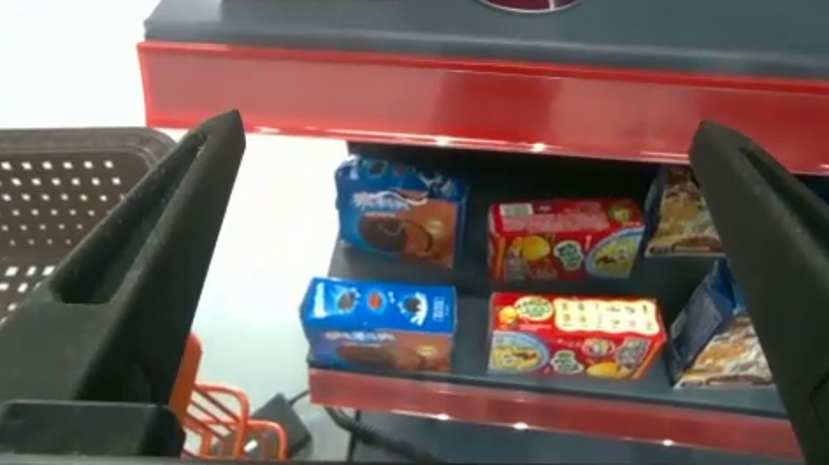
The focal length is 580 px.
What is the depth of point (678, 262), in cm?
63.5
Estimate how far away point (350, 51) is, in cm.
25.7
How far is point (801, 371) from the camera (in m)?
0.092
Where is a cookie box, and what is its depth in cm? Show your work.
Pixel: (564, 336)
Endpoints: (493, 333), (665, 340)
Size in the image = √((665 - 493)² + (340 - 333)²) = 172 px
Real size ≈ 15.1 cm
Depth = focal length · real size / size in the image = 580 · 15.1 / 172 = 50.9 cm
